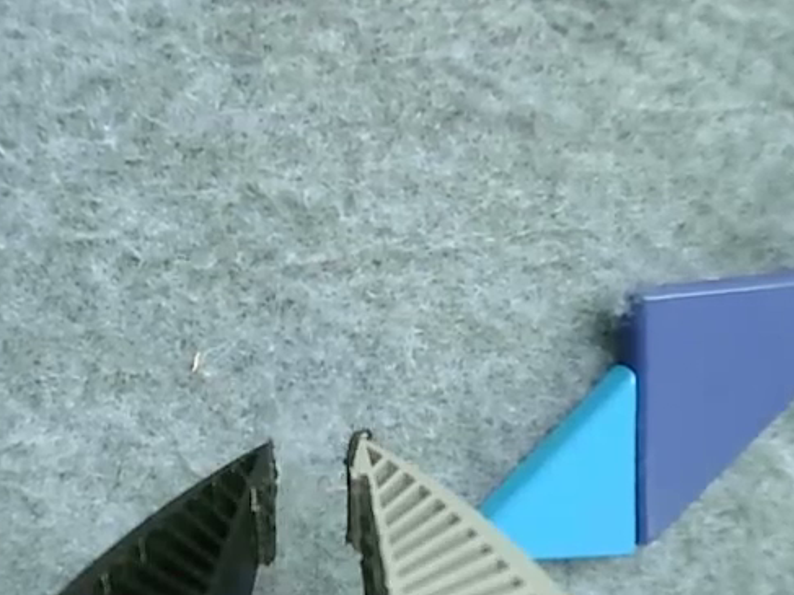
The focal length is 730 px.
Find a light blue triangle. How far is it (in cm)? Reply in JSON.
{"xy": [566, 504], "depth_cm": 13.2}
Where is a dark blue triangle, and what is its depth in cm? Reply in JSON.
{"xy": [723, 351], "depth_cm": 12.6}
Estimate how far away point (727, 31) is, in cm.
12.5
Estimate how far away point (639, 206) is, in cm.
13.1
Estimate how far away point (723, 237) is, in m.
0.131
